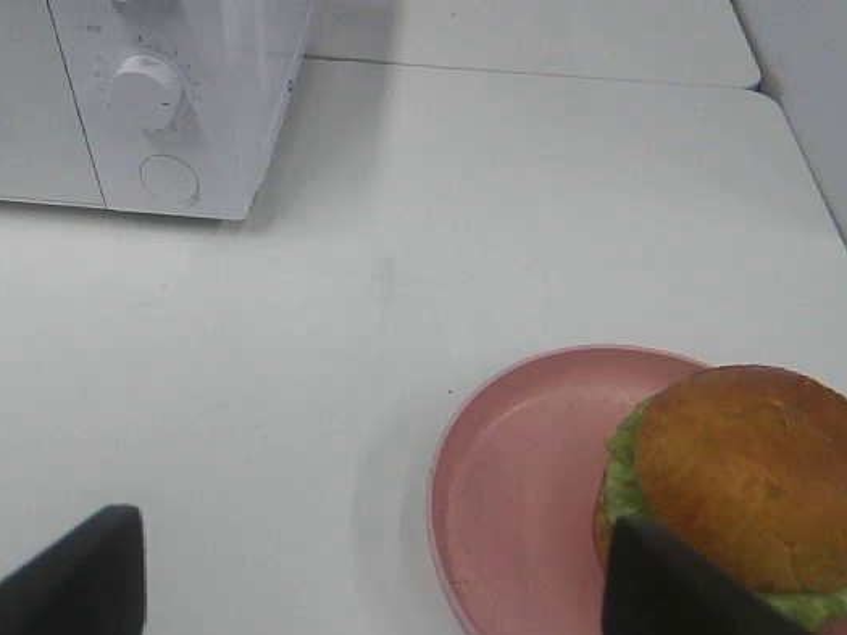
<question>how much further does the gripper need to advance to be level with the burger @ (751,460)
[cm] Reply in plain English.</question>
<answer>Along the tool axis, the burger @ (751,460) sits beyond the tool tip by 16.5 cm.</answer>
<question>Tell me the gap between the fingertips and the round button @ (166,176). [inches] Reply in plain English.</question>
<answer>The gap from the gripper tips to the round button @ (166,176) is around 16.2 in.</answer>
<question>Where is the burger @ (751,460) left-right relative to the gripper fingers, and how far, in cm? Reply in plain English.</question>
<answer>The off-center distance of the burger @ (751,460) from the gripper centerline is 14.0 cm to the right.</answer>
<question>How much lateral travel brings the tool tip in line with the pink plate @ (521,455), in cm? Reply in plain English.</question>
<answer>The sideways correction needed to align the end effector with the pink plate @ (521,455) is 7.4 cm to the right.</answer>
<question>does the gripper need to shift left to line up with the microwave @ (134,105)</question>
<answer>yes</answer>
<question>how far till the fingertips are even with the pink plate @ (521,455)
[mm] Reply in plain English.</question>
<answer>The along-axis distance from the fingertips to the pink plate @ (521,455) works out to 258 mm.</answer>
